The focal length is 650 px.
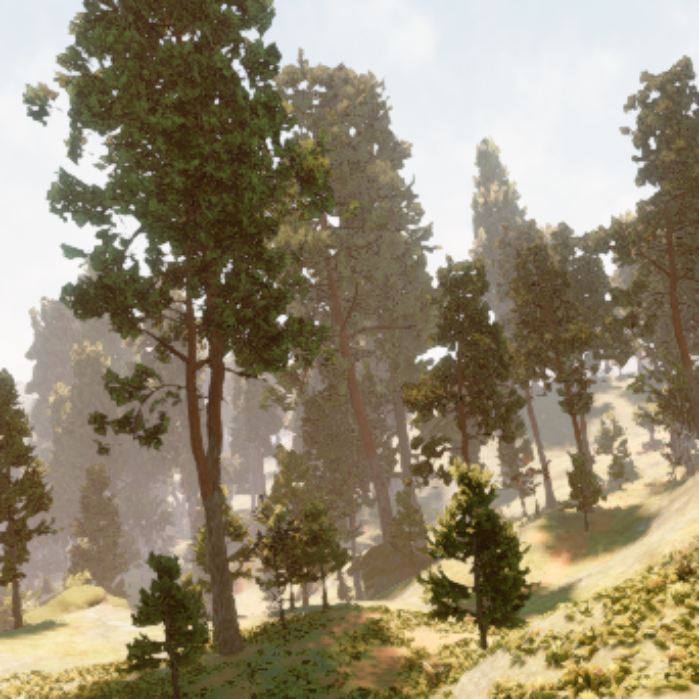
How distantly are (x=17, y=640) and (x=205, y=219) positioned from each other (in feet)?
84.1

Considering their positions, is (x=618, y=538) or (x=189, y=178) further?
(x=618, y=538)

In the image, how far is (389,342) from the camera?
78.2 metres

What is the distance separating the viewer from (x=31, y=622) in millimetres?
46313

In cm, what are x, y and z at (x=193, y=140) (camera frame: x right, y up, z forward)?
(-706, 959, 3145)

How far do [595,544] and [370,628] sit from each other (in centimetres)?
2375

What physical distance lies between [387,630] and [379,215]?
4821cm

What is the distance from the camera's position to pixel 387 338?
77.9m

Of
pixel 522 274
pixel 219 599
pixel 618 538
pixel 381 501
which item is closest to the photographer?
pixel 219 599

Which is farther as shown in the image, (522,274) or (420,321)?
(420,321)

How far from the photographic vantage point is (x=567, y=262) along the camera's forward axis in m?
71.0

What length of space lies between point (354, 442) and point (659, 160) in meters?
43.5

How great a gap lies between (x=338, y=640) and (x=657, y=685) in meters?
23.2

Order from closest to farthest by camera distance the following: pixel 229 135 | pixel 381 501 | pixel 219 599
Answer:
pixel 219 599 → pixel 229 135 → pixel 381 501

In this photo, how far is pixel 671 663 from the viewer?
10.1m

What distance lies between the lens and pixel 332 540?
38.2 m

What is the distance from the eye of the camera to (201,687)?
90.2ft

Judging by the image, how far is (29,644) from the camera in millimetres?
36817

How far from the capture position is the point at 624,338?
230ft

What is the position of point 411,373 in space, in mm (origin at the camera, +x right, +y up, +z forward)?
(7563, -2864, 76212)

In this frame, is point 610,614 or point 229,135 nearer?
point 610,614

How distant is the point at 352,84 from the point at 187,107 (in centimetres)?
4905

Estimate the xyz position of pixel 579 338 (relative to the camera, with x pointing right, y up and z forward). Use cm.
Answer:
(1887, 87, 5198)
